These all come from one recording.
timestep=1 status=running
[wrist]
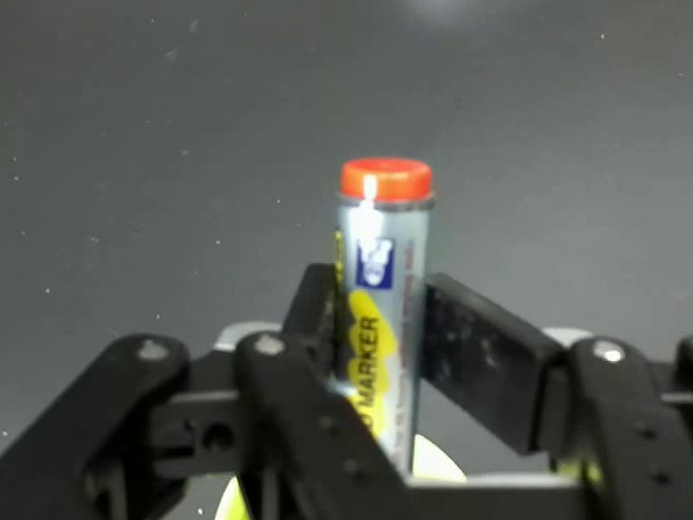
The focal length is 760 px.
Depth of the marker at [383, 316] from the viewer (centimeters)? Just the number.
15.8

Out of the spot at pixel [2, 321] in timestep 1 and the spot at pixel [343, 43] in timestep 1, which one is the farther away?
spot at pixel [343, 43] in timestep 1

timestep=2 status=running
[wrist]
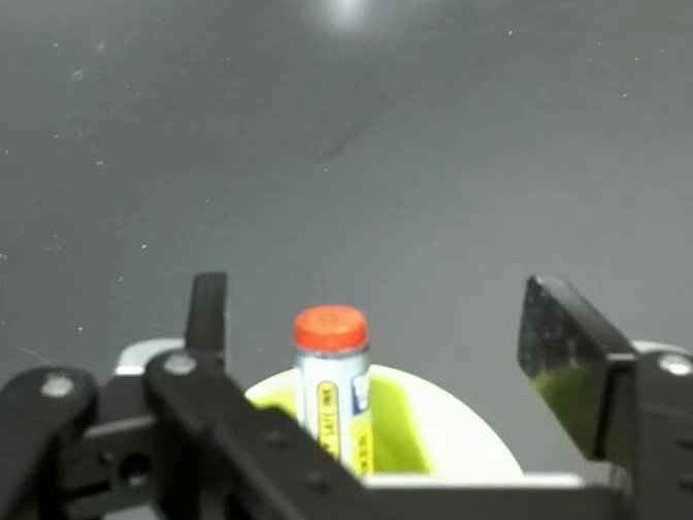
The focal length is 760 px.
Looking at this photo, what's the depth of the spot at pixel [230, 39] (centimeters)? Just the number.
42.9

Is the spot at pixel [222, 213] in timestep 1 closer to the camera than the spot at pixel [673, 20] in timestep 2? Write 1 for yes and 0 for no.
1

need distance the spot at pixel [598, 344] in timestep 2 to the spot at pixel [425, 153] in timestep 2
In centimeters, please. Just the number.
26.2

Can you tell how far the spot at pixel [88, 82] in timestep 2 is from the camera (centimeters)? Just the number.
39.3

